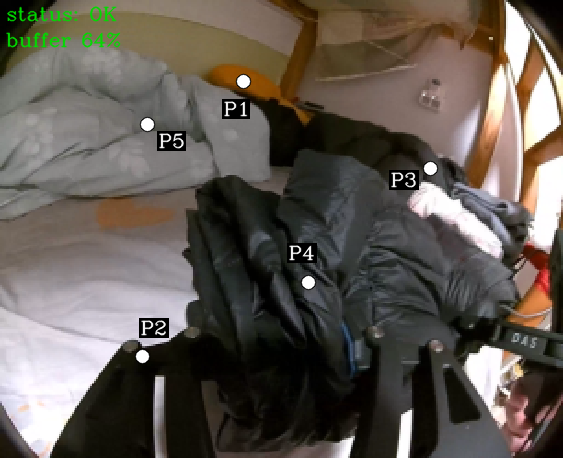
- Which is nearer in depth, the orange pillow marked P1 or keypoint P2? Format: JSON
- {"estimate": "keypoint P2"}
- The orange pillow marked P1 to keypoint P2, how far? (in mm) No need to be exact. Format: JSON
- {"estimate_mm": 888}
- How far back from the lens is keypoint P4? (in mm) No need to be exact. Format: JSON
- {"estimate_mm": 104}
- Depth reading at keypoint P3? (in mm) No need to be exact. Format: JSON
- {"estimate_mm": 467}
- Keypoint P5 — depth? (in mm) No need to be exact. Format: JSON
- {"estimate_mm": 388}
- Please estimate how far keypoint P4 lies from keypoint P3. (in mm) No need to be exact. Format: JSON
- {"estimate_mm": 576}
